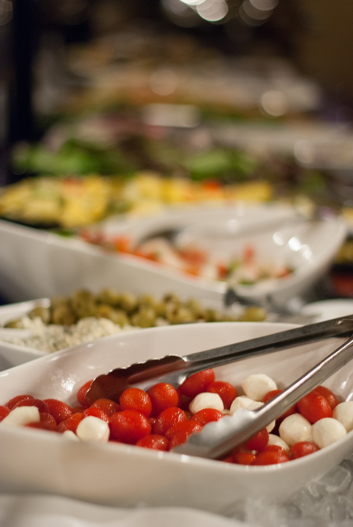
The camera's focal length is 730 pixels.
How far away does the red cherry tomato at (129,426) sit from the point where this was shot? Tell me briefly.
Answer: Around 0.455 metres.
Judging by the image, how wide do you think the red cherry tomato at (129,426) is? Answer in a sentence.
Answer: I'd put it at 0.025 metres.
